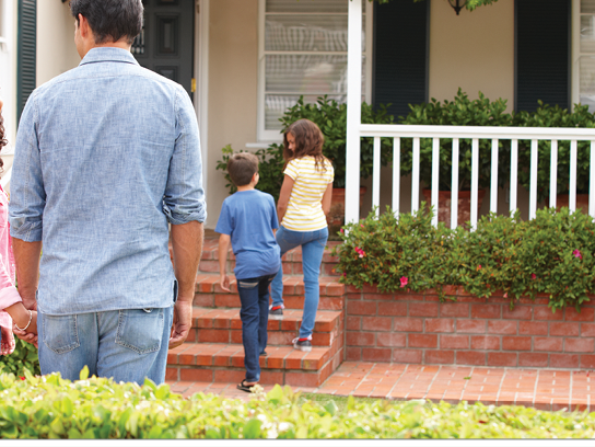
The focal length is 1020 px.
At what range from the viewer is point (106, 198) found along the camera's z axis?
2663mm

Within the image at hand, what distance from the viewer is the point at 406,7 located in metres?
9.59

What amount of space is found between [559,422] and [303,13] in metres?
7.77

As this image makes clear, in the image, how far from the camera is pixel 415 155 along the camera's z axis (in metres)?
7.63

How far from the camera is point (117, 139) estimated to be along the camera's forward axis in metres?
2.65

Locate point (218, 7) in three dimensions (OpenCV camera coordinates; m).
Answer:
(-0.76, -2.06, 9.73)

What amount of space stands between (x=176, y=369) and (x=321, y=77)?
417 cm

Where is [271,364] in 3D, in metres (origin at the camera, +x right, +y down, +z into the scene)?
(-0.16, 0.88, 6.43)

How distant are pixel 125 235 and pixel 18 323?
1.72 feet

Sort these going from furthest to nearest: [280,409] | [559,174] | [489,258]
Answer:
[559,174] > [489,258] > [280,409]

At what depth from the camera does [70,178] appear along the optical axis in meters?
2.66

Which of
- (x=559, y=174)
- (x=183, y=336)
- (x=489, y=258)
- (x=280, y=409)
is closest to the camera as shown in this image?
(x=280, y=409)

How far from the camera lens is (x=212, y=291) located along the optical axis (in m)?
7.26

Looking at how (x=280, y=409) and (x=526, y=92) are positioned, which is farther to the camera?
(x=526, y=92)

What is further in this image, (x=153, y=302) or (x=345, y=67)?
(x=345, y=67)

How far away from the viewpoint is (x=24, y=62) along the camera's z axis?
7913 mm

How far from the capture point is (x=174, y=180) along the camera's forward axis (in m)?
2.75

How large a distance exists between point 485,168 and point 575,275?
1.94 metres

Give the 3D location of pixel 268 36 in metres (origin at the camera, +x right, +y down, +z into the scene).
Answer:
(-0.28, -1.80, 9.83)

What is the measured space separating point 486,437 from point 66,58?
726cm

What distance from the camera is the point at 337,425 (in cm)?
232

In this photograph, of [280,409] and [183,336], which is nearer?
[280,409]

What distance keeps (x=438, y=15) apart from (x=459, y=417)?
7.70 metres
